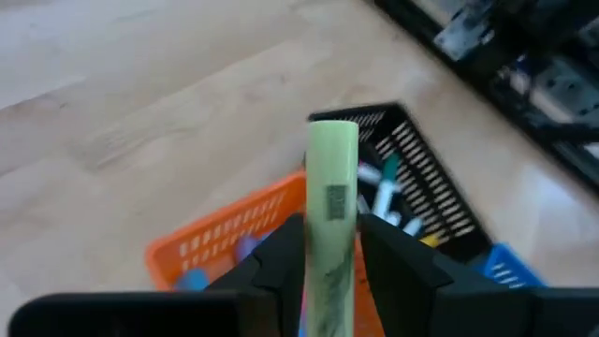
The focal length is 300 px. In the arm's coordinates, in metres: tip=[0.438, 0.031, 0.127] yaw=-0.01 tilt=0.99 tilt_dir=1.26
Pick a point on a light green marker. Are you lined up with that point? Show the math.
Light green marker: at (329, 200)
Spot straight below the gripper: (330, 224)
Gap right in the picture ≈ -0.008 m
Gap up in the picture ≈ 0.000 m
Picture right, in the arm's axes = (cos(yaw), sin(yaw)) = (cos(-0.01), sin(-0.01)) = (1.000, -0.010)
Picture up, in the arm's axes = (-sin(yaw), cos(yaw)) = (0.010, 1.000)
Move = gap right * picture right + gap up * picture up = -0.008 * (1.000, -0.010) + 0.000 * (0.010, 1.000) = (-0.008, 0.000) m
Goal = tip + move = (0.438, 0.031) + (-0.008, 0.000) = (0.430, 0.031) m
Distance to move = sqrt((-0.008)^2 + 0.000^2) = 0.008 m
Lined up (within 0.02 m)? 0.008 < 0.02, so yes
